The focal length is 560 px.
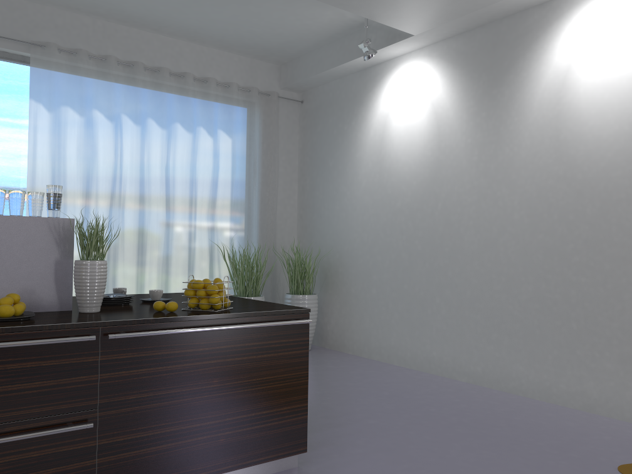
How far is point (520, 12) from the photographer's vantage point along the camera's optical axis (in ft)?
15.3

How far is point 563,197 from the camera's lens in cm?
432

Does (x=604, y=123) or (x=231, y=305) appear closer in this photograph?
(x=231, y=305)

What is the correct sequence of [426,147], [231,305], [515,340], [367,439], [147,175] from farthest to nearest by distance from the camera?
[147,175]
[426,147]
[515,340]
[367,439]
[231,305]

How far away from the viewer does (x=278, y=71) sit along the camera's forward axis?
277 inches

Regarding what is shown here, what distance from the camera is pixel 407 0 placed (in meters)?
4.49

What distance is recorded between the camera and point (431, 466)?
303 cm

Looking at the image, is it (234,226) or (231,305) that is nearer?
(231,305)

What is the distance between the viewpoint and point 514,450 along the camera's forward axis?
10.8 ft

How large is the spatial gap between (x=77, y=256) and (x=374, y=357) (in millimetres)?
3211

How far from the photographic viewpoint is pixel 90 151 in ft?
18.3

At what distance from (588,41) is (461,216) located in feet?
5.70

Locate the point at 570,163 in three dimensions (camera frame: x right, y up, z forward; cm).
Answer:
(197, 57, 428)

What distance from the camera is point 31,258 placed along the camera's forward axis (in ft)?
8.51

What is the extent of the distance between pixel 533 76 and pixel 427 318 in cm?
237

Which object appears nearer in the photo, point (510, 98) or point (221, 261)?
point (510, 98)

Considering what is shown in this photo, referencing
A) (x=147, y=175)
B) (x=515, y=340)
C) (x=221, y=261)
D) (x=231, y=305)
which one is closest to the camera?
(x=231, y=305)

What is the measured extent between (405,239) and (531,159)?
1548 mm

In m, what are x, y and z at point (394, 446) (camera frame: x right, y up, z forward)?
(0.47, -1.26, 3.33)

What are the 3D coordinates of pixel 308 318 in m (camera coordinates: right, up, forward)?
(-0.04, -0.44, 2.97)

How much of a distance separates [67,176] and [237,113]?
2080mm

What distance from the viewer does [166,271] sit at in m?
6.06

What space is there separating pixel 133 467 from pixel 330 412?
6.06 feet
